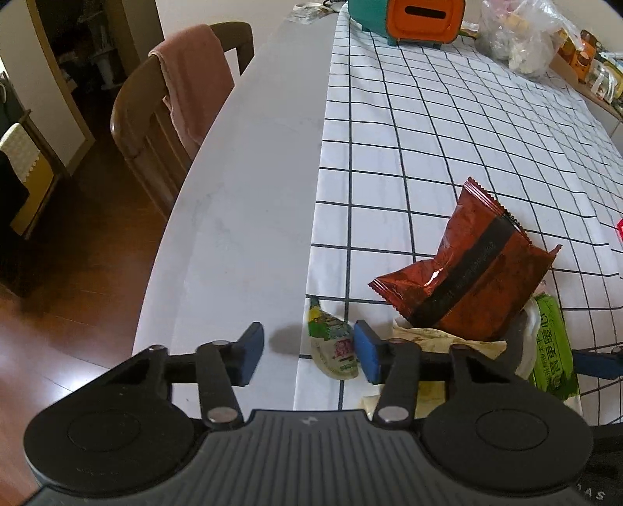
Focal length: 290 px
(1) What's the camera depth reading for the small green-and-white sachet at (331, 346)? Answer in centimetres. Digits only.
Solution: 13.3
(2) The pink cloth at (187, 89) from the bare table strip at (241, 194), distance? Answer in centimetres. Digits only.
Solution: 37.7
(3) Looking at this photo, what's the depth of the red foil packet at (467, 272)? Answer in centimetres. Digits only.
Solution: 14.4
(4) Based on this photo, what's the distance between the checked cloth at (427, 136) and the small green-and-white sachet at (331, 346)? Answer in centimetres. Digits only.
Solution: 24.7
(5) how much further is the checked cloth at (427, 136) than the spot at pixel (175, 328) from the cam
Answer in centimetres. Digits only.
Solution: 9.4
